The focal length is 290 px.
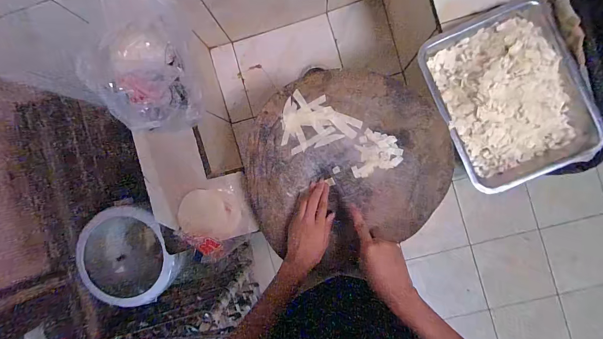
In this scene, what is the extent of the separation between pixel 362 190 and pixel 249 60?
0.590m

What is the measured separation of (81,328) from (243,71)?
0.865 meters

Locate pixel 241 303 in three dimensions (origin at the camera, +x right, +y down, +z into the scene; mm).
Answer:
(-116, 259, 566)

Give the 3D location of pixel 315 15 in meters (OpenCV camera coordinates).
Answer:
(0.041, -0.458, 0.872)

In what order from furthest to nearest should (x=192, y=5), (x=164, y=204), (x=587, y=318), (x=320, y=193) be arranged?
1. (x=587, y=318)
2. (x=192, y=5)
3. (x=164, y=204)
4. (x=320, y=193)

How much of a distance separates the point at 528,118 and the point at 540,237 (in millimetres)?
1095

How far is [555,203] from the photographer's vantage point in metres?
1.322

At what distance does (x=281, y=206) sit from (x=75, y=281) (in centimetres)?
69.1

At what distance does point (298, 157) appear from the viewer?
543 millimetres

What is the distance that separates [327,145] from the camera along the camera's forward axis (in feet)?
1.764

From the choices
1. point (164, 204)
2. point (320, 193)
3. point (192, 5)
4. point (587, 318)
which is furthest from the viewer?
point (587, 318)

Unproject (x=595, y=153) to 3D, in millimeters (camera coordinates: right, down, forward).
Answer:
(525, -28, 524)

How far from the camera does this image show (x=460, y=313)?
125.6 cm

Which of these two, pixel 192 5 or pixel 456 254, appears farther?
pixel 456 254

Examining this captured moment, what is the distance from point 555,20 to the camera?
1.703ft

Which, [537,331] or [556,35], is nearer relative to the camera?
[556,35]

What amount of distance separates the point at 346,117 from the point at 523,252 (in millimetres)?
1328

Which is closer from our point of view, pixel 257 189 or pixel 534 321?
pixel 257 189

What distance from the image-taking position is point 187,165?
59.7cm

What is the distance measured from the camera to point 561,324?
4.124ft

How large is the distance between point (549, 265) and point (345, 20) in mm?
1348

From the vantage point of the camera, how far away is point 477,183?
0.532 m

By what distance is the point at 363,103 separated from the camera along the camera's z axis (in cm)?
53.6
